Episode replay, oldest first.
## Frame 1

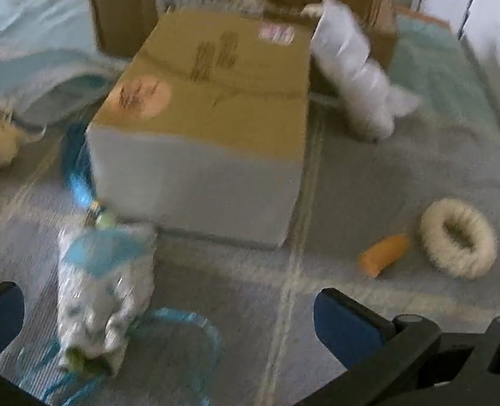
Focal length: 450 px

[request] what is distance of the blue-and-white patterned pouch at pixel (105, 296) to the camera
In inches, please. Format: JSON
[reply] {"estimate_in": 6.7}
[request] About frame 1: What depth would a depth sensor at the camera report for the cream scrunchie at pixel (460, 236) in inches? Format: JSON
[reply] {"estimate_in": 9.1}
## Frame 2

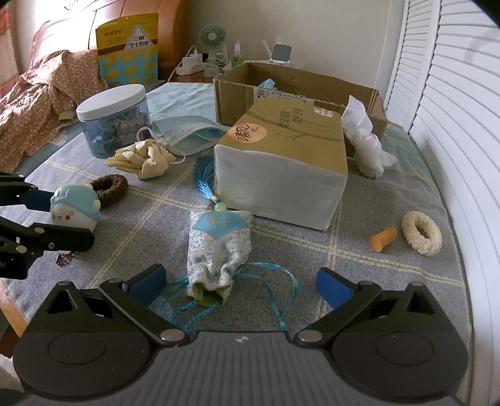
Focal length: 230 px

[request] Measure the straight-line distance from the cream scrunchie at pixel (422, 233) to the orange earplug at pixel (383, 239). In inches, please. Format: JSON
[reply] {"estimate_in": 2.4}
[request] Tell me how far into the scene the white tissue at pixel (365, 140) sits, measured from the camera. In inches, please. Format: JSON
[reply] {"estimate_in": 8.3}
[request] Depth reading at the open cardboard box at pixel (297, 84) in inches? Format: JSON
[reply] {"estimate_in": 13.5}
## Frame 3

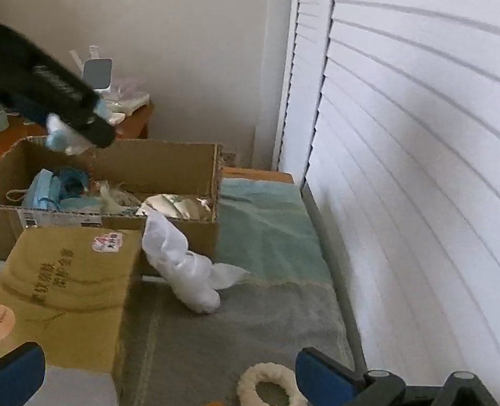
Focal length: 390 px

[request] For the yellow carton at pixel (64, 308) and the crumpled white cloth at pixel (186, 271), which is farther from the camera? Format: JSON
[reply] {"estimate": "crumpled white cloth"}
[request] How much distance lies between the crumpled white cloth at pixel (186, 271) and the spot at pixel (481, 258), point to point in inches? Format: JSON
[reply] {"estimate_in": 7.7}
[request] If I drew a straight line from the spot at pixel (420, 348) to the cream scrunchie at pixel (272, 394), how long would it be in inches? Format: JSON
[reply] {"estimate_in": 4.0}
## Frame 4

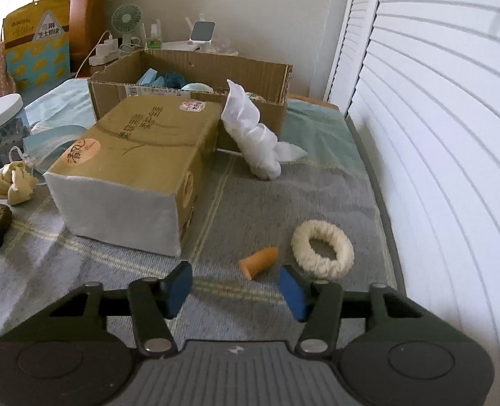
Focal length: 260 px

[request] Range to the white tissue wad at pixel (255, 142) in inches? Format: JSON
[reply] {"estimate_in": 8.5}
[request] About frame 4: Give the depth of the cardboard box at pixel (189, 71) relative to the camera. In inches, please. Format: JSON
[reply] {"estimate_in": 13.4}
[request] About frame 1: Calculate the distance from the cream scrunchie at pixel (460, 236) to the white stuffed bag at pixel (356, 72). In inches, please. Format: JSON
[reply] {"estimate_in": 4.4}
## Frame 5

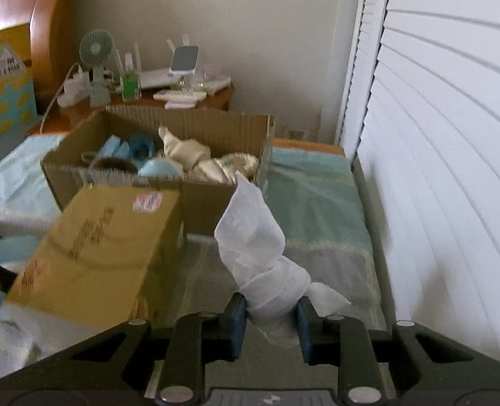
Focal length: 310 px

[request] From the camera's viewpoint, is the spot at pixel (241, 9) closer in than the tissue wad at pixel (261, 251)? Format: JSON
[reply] {"estimate": false}
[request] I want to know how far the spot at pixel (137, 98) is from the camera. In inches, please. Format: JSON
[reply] {"estimate_in": 31.1}
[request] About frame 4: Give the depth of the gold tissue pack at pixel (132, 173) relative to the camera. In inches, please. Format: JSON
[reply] {"estimate_in": 5.5}
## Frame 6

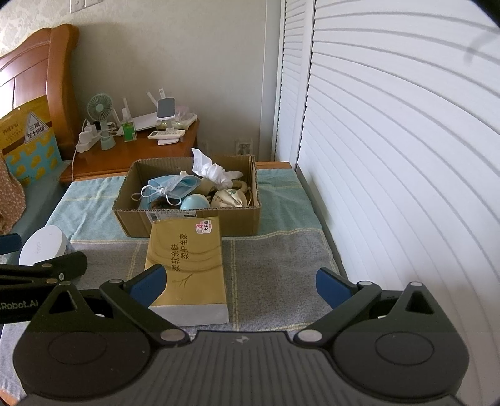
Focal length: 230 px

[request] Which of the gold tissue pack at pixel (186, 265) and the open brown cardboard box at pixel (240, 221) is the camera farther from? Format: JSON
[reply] {"estimate": "open brown cardboard box"}
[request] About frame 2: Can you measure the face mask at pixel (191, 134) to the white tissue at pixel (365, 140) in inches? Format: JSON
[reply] {"estimate_in": 7.3}
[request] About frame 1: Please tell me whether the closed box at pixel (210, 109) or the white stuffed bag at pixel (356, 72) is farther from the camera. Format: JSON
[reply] {"estimate": "white stuffed bag"}
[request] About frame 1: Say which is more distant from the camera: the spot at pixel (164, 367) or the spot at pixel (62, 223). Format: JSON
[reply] {"estimate": "spot at pixel (62, 223)"}
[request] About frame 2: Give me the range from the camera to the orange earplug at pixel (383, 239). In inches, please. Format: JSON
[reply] {"estimate_in": 6.3}
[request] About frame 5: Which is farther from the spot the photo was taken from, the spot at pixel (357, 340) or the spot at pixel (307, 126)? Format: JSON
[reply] {"estimate": "spot at pixel (307, 126)"}
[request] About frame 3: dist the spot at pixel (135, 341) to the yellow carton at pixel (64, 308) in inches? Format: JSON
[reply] {"estimate_in": 2.9}
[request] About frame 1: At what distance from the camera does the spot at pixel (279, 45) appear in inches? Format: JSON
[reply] {"estimate_in": 9.6}
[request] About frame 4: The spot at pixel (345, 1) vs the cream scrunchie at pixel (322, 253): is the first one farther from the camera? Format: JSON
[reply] {"estimate": true}
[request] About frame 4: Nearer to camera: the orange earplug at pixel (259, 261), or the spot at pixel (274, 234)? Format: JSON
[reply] {"estimate": "orange earplug at pixel (259, 261)"}
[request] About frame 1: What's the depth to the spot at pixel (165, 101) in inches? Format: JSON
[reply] {"estimate_in": 7.7}
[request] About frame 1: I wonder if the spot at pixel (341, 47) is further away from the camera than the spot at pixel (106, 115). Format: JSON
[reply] {"estimate": true}
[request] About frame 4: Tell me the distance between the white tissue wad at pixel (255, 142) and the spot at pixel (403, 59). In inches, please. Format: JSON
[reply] {"estimate_in": 8.5}
